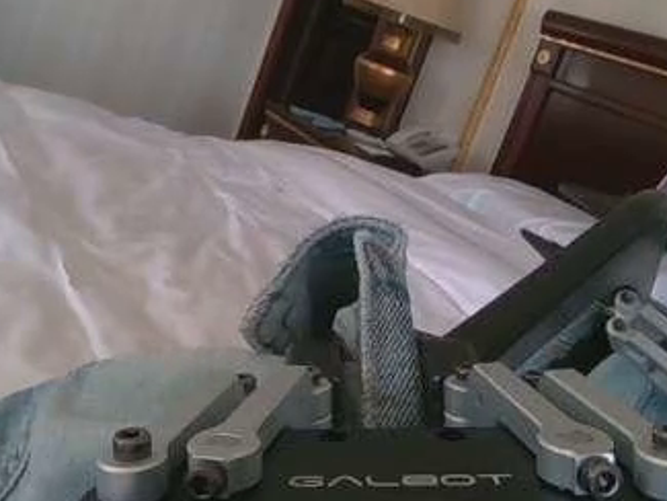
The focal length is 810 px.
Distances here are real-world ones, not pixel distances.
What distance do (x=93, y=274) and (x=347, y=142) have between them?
1828 millimetres

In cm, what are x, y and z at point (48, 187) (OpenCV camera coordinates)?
(-38.1, -8.4, 107.4)

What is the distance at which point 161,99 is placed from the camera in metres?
3.893

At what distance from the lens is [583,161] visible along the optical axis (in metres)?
2.416

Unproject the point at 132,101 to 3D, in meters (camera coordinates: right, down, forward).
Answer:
(-0.963, -0.714, 3.819)

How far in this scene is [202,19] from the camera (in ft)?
12.567

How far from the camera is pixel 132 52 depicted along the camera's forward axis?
12.182 feet

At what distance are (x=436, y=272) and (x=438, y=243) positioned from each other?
0.331ft

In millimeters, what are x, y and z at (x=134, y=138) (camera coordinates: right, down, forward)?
(-395, -223, 1592)

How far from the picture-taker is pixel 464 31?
2936 millimetres

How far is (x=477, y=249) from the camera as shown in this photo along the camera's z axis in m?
1.423

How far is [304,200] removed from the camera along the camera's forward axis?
5.272 feet

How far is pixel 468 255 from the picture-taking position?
4.522 feet

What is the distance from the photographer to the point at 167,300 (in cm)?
88.7

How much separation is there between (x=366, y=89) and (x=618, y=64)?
0.928m
